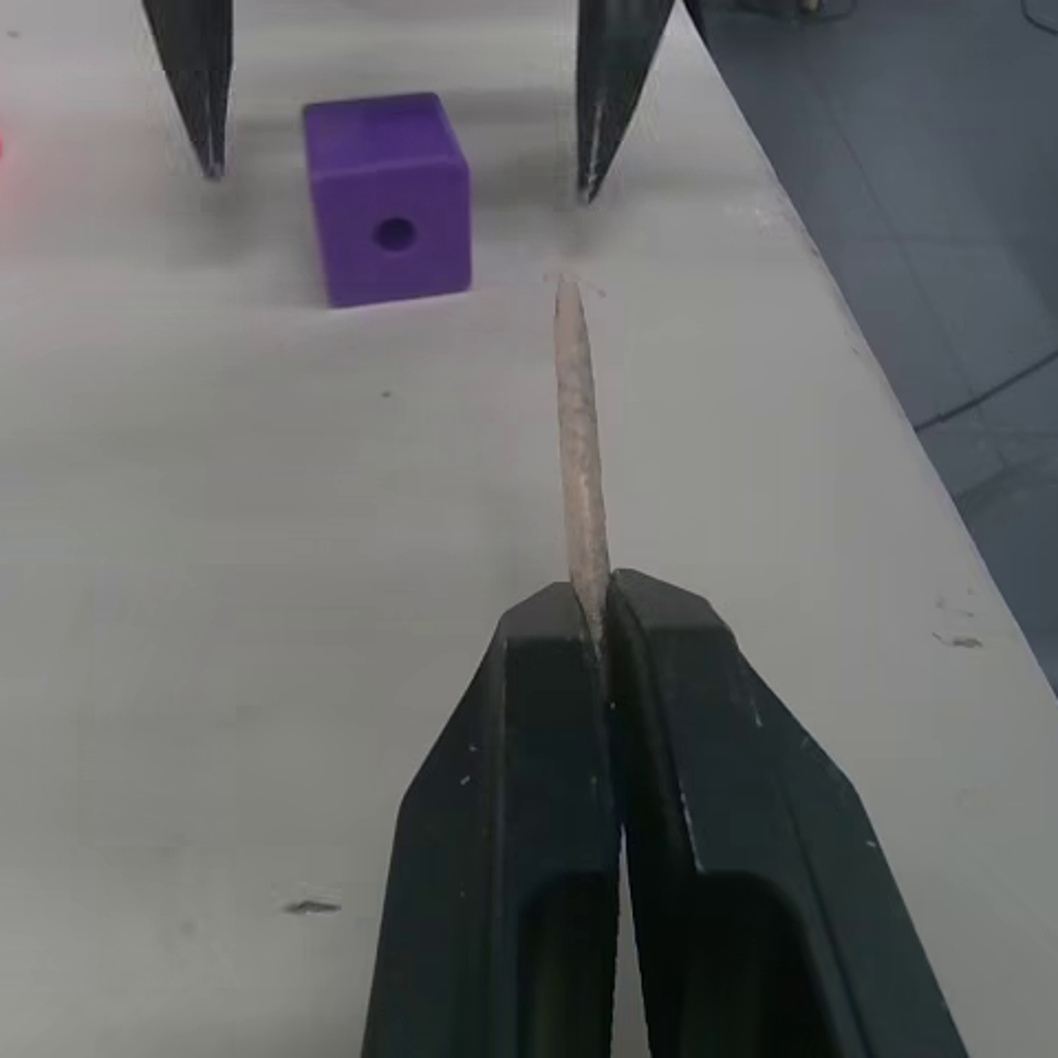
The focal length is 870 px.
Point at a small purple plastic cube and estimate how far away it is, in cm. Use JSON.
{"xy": [389, 170], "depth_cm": 15.6}
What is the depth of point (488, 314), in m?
0.173
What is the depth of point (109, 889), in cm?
10.2
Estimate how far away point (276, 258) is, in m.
0.184
